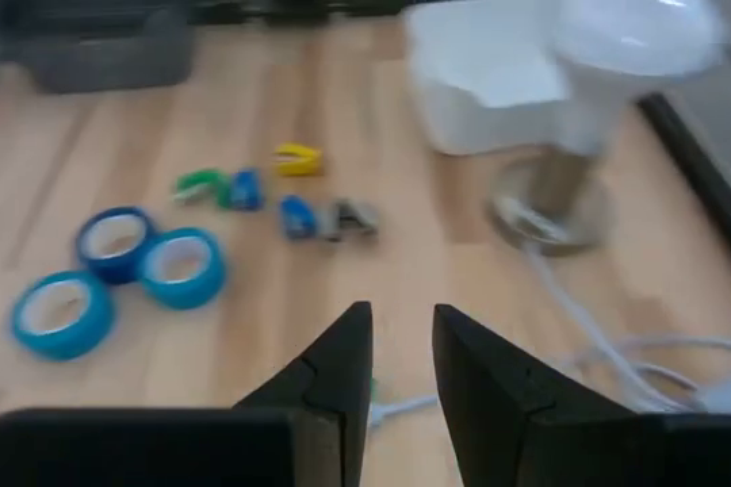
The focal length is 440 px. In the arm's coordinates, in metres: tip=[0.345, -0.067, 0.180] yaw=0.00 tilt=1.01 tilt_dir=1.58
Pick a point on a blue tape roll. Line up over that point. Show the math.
Blue tape roll: at (61, 318)
Where the gripper would land: (385, 472)
Error right in the image ~ -0.226 m
Error up in the image ~ 0.094 m
Image right, in the arm's axes = (cos(yaw), sin(yaw)) = (cos(0.00), sin(0.00)) = (1.000, 0.000)
Image up, in the arm's axes = (-sin(yaw), cos(yaw)) = (0.000, 1.000)
Move = error right * image right + error up * image up = -0.226 * (1.000, 0.000) + 0.094 * (0.000, 1.000) = (-0.226, 0.094) m
New position = tip + move = (0.345, -0.067) + (-0.226, 0.094) = (0.119, 0.027) m
Distance to move = sqrt((-0.226)**2 + 0.094**2) = 0.245 m
Already lined up (within 0.02 m)? 0.245 >= 0.02, so no
